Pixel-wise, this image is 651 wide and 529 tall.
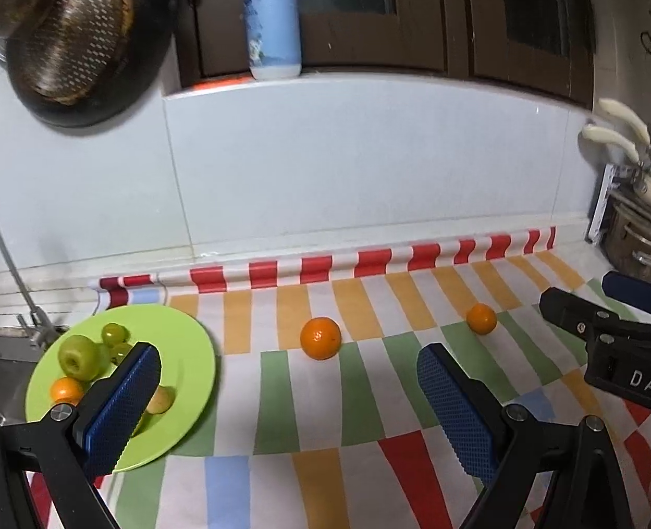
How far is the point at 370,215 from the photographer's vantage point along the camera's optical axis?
40.6 cm

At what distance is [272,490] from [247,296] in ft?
0.80

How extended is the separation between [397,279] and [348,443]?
9.32 inches

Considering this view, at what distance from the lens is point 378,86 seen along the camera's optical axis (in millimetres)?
319

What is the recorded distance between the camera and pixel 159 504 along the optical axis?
16.7cm

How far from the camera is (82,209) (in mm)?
322

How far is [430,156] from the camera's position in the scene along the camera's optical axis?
37.6 centimetres

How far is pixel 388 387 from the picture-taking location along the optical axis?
0.28m

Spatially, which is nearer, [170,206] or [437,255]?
[170,206]

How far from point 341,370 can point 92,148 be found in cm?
37.5

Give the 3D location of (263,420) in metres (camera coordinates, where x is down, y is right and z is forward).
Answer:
(0.134, -0.050, 0.247)

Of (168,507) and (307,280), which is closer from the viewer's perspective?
(168,507)

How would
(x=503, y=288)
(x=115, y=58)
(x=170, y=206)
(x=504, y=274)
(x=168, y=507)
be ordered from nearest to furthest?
(x=168, y=507), (x=115, y=58), (x=170, y=206), (x=503, y=288), (x=504, y=274)

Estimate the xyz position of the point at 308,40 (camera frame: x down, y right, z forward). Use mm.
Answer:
(-283, -14, 334)

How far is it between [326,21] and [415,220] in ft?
0.96

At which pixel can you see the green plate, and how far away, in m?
(188,385), 0.258 m

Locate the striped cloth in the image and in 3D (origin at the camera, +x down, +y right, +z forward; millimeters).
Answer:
[292,484], at (164, -19, 197)

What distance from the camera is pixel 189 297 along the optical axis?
1.275ft

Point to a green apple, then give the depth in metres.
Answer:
(78, 357), 0.235 metres

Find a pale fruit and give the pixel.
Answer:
[161, 401]

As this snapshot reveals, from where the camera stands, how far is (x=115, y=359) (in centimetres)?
26.2
